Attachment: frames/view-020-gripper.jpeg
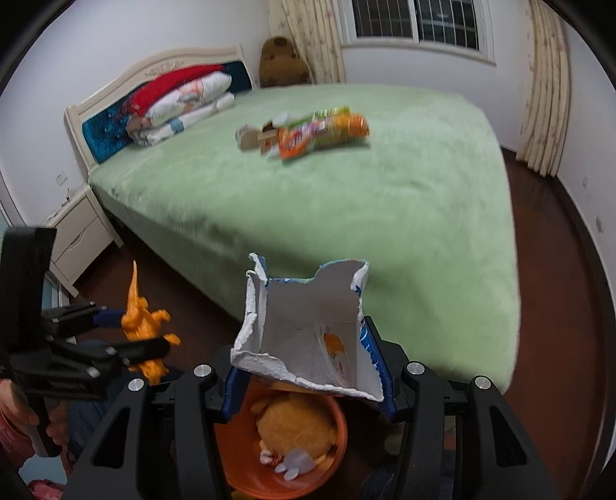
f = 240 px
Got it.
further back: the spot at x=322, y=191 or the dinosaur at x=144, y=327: The spot at x=322, y=191
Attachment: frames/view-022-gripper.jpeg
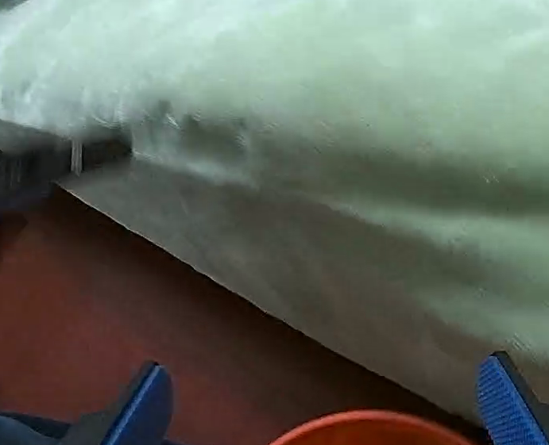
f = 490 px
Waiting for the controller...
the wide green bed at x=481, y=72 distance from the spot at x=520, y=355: 11.0 centimetres
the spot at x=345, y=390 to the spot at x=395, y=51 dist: 59.5 centimetres
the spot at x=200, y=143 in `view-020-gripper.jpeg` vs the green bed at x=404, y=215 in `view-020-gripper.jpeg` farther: The spot at x=200, y=143 in `view-020-gripper.jpeg`
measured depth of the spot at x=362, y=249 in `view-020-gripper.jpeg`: 19.6 centimetres
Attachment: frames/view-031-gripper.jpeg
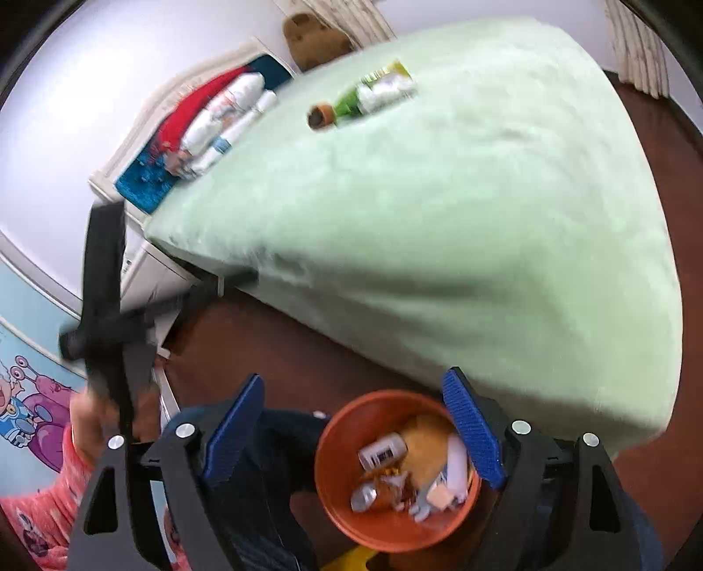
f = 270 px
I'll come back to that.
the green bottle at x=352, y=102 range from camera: 29.2 centimetres
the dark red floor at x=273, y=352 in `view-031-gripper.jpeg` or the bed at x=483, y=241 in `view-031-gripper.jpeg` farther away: The dark red floor
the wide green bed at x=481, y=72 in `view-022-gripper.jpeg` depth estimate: 15.5 centimetres
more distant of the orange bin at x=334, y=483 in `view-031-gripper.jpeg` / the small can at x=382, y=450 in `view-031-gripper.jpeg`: The small can
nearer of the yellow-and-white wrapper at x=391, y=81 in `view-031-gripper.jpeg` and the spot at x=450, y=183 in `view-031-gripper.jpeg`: The spot at x=450, y=183 in `view-031-gripper.jpeg`
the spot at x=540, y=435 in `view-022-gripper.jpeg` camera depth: 7.5 centimetres
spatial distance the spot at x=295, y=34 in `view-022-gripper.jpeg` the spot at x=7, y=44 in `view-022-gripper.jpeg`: 72.3 centimetres
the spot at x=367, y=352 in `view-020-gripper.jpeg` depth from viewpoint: 8.7 centimetres
